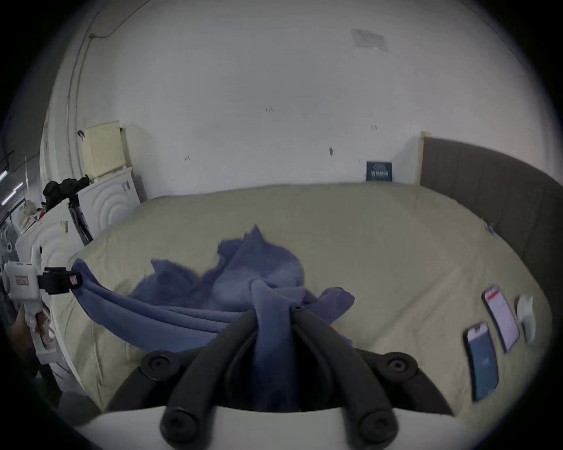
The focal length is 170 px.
Relative to the camera, pixel (343, 211) sits at a depth of 553mm.
The estimated depth of pixel (342, 107) from the camera is 752mm.
The z-distance from the camera to pixel (259, 122) is 857mm.
A string stretched from pixel (342, 107) to pixel (256, 134) would measure 529mm.
